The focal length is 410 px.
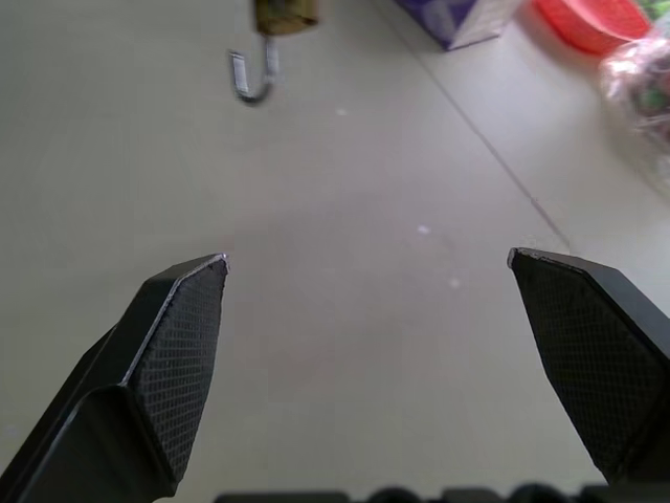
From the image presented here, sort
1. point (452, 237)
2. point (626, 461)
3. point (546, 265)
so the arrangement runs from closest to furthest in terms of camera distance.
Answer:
point (626, 461), point (546, 265), point (452, 237)

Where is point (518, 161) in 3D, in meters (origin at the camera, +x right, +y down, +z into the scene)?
(0.149, -0.070, 0.326)

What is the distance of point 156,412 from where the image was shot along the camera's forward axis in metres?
0.063

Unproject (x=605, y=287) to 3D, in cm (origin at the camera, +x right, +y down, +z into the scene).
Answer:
(4.8, 0.6, 7.1)

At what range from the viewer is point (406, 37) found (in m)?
0.361

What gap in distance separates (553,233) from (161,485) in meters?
0.304

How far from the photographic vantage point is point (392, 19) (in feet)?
1.205

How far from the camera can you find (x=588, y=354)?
2.83 inches

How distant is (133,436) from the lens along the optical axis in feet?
0.204

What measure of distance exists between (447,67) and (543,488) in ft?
1.213

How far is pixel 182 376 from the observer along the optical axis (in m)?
0.072

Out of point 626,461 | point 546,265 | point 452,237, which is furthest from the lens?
point 452,237

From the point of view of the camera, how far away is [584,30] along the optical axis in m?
0.432

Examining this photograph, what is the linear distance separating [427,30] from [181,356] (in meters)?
0.388

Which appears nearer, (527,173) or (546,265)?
(546,265)

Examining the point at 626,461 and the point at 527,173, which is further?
the point at 527,173

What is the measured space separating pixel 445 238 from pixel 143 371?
0.729ft

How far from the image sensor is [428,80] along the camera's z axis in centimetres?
34.1

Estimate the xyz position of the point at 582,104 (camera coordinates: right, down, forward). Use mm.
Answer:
(253, -147, 411)

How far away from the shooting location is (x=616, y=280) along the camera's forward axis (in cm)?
7.3

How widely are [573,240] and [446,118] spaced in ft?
0.433

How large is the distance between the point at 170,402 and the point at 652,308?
0.080 m
